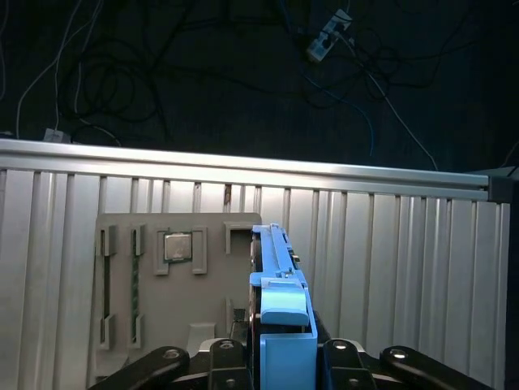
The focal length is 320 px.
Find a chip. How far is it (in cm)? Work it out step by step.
Location: (175, 247)
Endpoints: (164, 247), (191, 247)
Apparent span = 191 − 164 = 27 px
True span ≈ 3.4 cm
Distance from the camera = focal length × true span / apparent span = 320 × 3.4 / 27 = 40.3 cm
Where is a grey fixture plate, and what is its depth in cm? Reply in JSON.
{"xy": [122, 324], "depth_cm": 39.5}
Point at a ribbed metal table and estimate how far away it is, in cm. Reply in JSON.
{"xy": [405, 244], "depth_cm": 45.4}
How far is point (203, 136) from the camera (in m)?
1.25
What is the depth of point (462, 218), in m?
0.47
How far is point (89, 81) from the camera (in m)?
1.22
